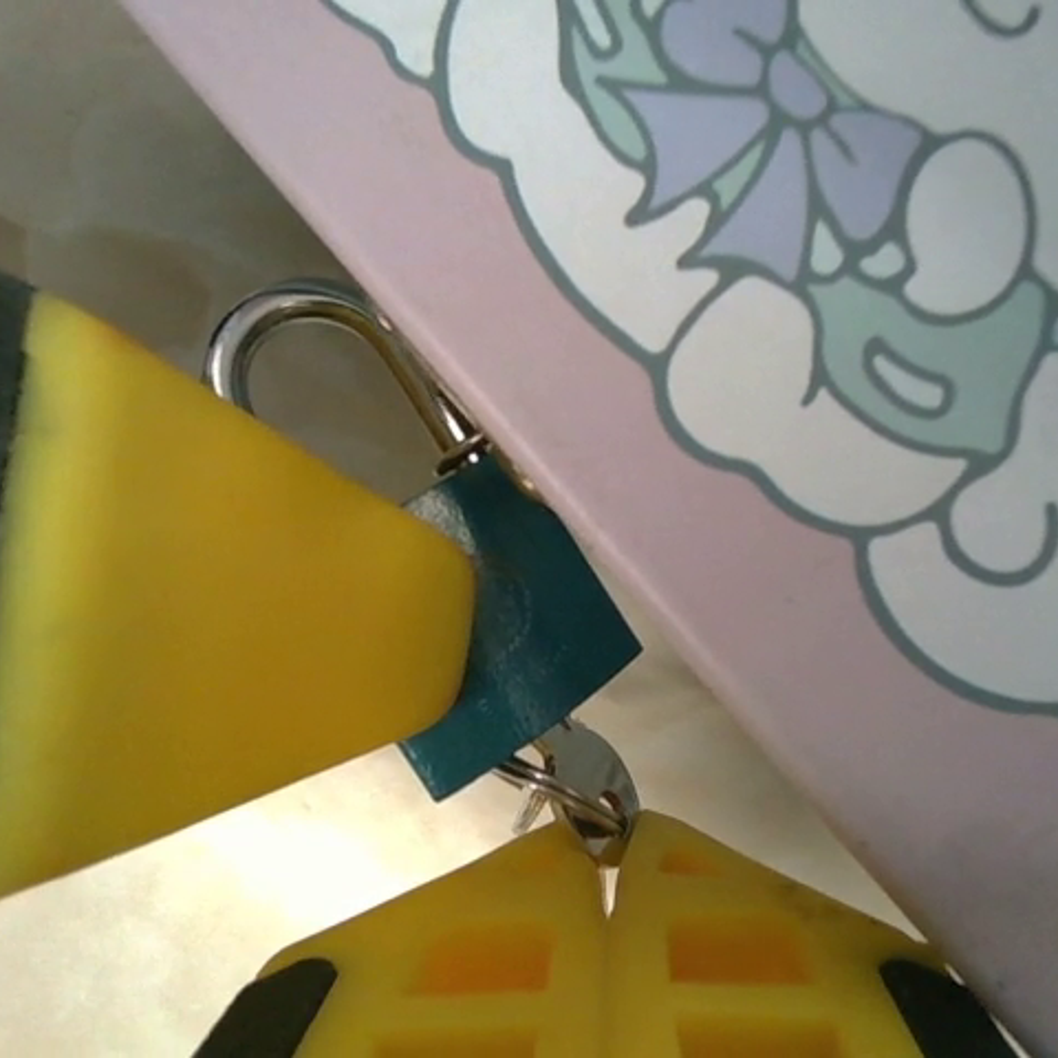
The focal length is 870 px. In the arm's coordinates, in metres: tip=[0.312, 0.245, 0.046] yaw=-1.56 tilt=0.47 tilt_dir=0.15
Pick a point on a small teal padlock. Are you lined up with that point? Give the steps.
Small teal padlock: pixel (530, 640)
Where the gripper would land: (626, 778)
Error right in the picture: about -0.007 m
Error up in the picture: about 0.026 m
Picture right, in the arm's axes = (cos(yaw), sin(yaw)) = (cos(-1.56), sin(-1.56)) = (0.011, -1.000)
Picture up, in the arm's axes = (-sin(yaw), cos(yaw)) = (1.000, 0.011)
Move = error right * picture right + error up * picture up = -0.007 * (0.011, -1.000) + 0.026 * (1.000, 0.011) = (0.026, 0.007) m
Target = tip + move = (0.312, 0.245) + (0.026, 0.007) = (0.338, 0.252) m
Length of the move = sqrt(0.026^2 + 0.007^2) = 0.027 m
Lined up (within 0.02 m)? 0.027 >= 0.02, so no
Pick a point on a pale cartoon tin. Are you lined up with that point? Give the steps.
Pale cartoon tin: pixel (893, 441)
Where the gripper would land: (626, 778)
Error right in the picture: about 0.019 m
Error up in the picture: about 0.041 m
Picture right, in the arm's axes = (cos(yaw), sin(yaw)) = (cos(-1.56), sin(-1.56)) = (0.011, -1.000)
Picture up, in the arm's axes = (-sin(yaw), cos(yaw)) = (1.000, 0.011)
Move = error right * picture right + error up * picture up = 0.019 * (0.011, -1.000) + 0.041 * (1.000, 0.011) = (0.041, -0.019) m
Target = tip + move = (0.312, 0.245) + (0.041, -0.019) = (0.353, 0.226) m
Length of the move = sqrt(0.041^2 + (-0.019)^2) = 0.045 m
Lined up (within 0.02 m)? 0.045 >= 0.02, so no
